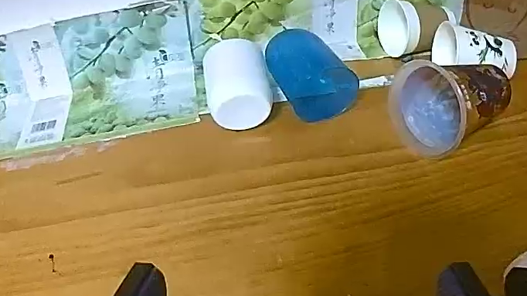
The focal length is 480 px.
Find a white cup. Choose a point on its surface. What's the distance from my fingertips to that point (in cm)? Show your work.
Where the fingertips would meet: pixel (296, 272), depth ≈ 13.1 cm
White cup: pixel (237, 76), depth ≈ 45.7 cm
Ahead = object depth - fingertip depth = 45.7 - 13.1 = 32.6 cm
Right of the fingertips ≈ -5.8 cm
Down from the fingertips ≈ -10.5 cm
Straight-line distance = √(ahead² + right² + down²) = √(32.6² + (-5.8)² + (-10.5)²) = 34.7 cm
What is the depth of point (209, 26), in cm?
53.8
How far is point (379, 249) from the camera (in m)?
0.356
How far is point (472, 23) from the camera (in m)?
0.624
